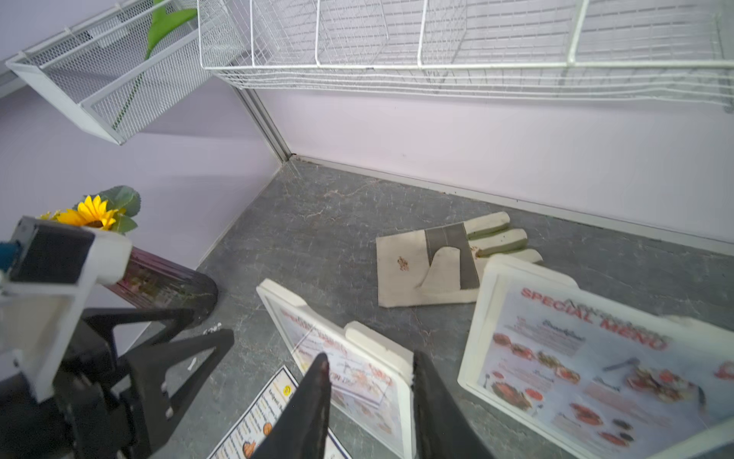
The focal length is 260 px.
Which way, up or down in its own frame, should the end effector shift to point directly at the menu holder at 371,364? down
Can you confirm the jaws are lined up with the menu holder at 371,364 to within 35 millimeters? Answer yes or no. no
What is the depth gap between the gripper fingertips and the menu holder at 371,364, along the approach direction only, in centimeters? 6.3
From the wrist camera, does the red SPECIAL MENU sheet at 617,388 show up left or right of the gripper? right
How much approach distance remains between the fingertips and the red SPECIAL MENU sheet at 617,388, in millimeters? 62
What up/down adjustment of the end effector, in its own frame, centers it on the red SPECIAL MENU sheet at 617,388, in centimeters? 10.5 down
